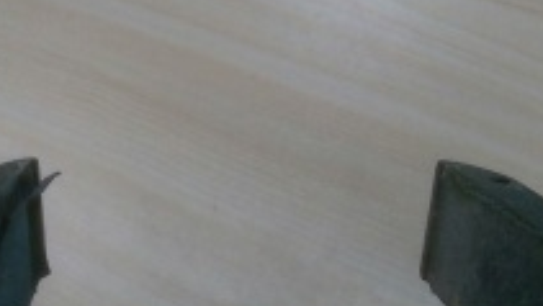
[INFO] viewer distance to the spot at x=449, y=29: 20.8 cm
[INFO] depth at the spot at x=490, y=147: 18.2 cm
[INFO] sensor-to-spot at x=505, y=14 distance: 21.3 cm
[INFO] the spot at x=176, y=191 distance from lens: 16.5 cm
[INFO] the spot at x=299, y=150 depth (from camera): 17.6 cm
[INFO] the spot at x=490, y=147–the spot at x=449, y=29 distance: 4.9 cm
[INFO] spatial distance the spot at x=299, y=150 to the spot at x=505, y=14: 9.6 cm
